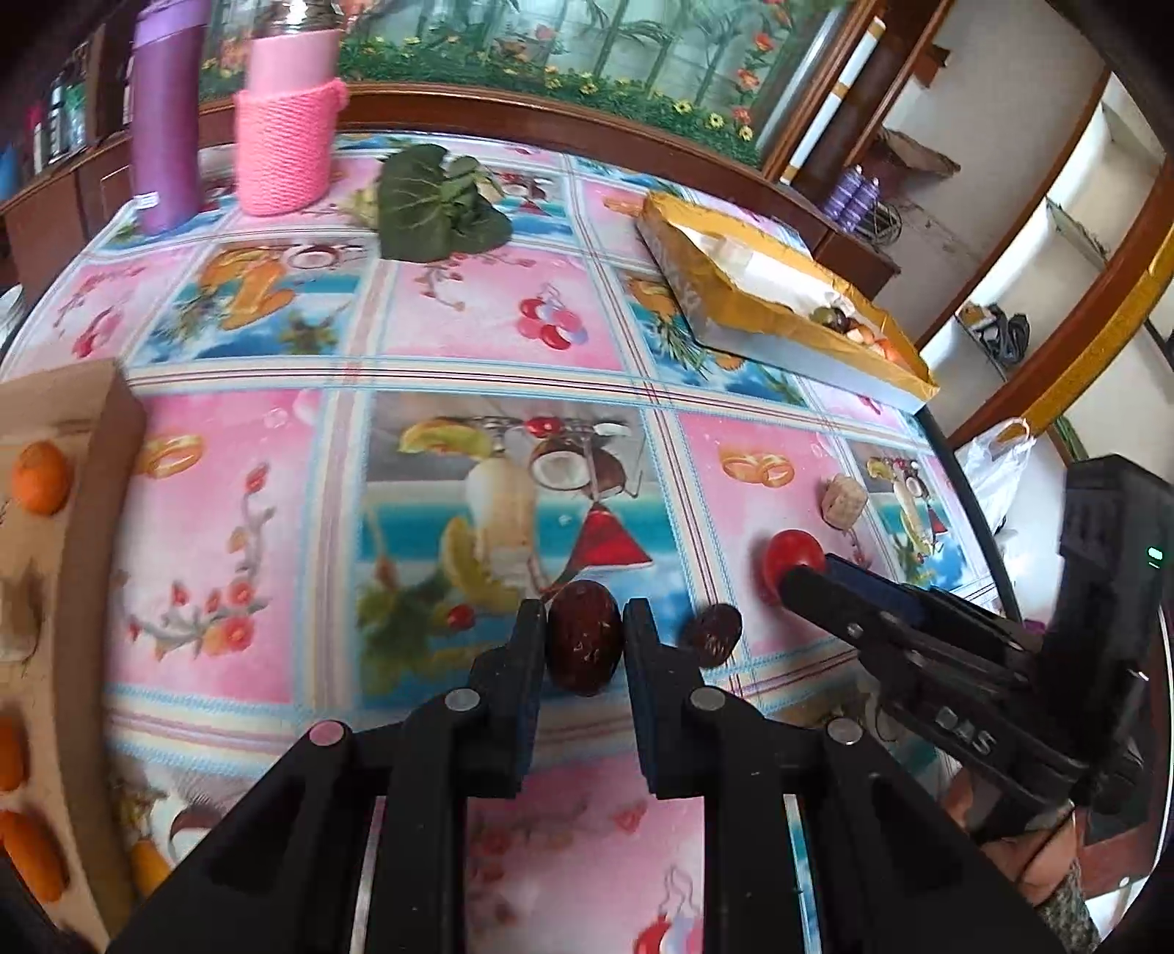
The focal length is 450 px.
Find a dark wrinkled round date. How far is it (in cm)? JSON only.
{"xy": [585, 630], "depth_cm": 11.3}
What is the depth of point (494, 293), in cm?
23.6
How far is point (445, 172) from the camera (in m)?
0.23
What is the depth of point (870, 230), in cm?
112.8
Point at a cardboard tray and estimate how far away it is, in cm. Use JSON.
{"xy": [731, 319], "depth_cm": 25.0}
